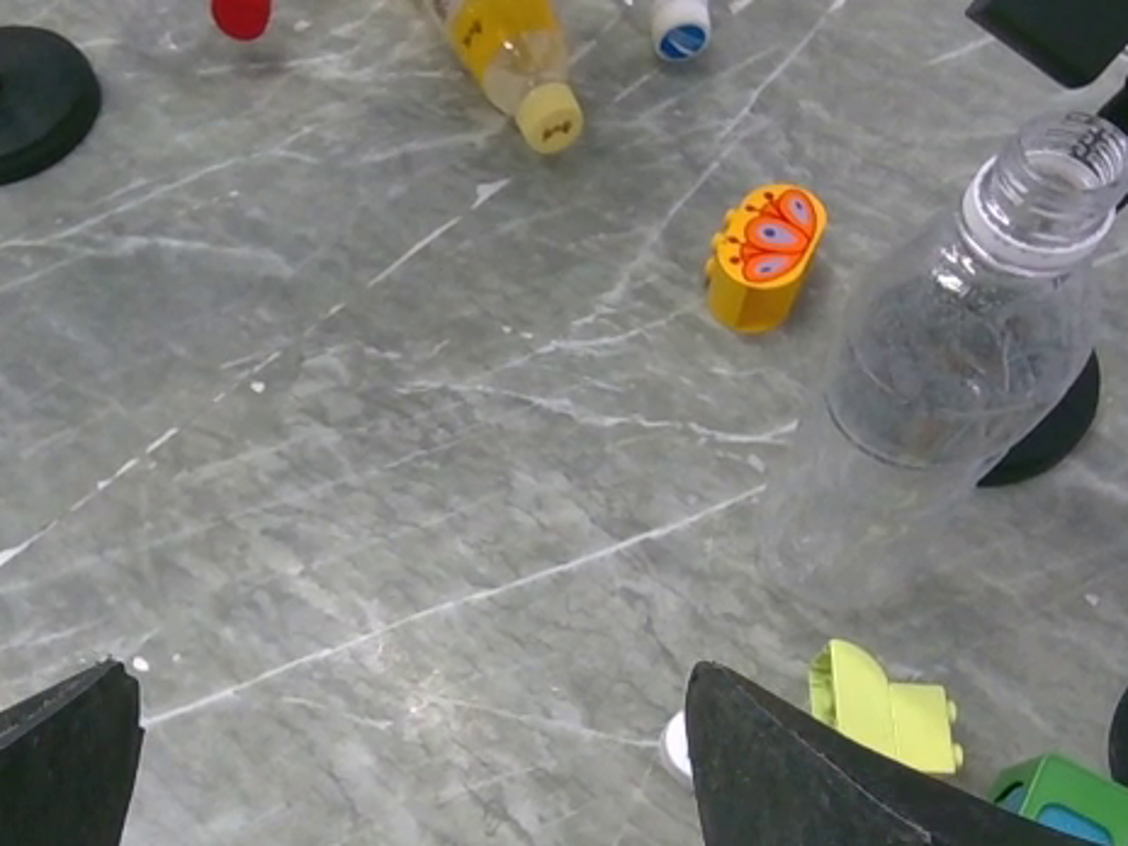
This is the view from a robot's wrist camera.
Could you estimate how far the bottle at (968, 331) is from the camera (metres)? 0.238 metres
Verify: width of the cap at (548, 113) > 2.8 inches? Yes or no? no
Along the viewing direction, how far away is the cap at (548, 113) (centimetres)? 46.5 centimetres
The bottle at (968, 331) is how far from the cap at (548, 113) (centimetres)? 29.1 centimetres
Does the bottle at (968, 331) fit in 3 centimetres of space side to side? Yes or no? no
